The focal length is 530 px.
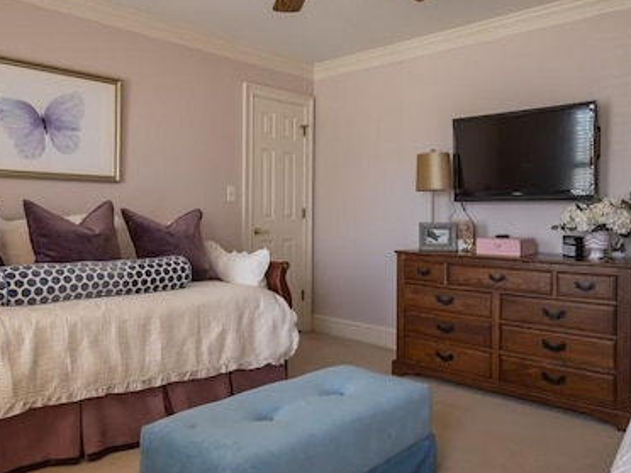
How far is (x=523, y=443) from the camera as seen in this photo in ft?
8.30

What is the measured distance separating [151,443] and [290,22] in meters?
2.92

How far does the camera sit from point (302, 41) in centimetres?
400

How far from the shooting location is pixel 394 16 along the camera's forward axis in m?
3.46

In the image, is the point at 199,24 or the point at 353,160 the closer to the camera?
the point at 199,24

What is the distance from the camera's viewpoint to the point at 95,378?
2.31 metres

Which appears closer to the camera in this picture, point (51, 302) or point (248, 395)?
point (248, 395)

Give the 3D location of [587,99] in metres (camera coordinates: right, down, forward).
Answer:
(1.69, -0.86, 3.28)

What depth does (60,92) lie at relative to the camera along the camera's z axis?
315 cm

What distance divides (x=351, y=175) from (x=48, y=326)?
2859 mm

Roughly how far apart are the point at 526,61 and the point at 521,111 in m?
0.37

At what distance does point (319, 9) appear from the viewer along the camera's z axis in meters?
3.33

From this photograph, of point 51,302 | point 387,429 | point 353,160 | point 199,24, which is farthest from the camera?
point 353,160

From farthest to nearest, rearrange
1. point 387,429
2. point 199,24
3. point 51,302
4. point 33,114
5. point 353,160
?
point 353,160 > point 199,24 > point 33,114 > point 51,302 > point 387,429

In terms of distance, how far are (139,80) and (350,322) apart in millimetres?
2560

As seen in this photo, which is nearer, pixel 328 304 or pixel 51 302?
pixel 51 302

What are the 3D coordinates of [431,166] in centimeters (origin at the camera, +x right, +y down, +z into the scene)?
(81, -49, 367)

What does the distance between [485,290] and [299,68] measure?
2562 millimetres

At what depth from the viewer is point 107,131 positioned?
3.39m

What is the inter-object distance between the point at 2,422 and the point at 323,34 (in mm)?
3123

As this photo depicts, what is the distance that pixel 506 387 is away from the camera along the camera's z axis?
3107 mm

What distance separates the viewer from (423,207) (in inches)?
159

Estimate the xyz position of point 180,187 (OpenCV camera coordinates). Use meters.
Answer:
(-0.99, -0.37, 3.82)
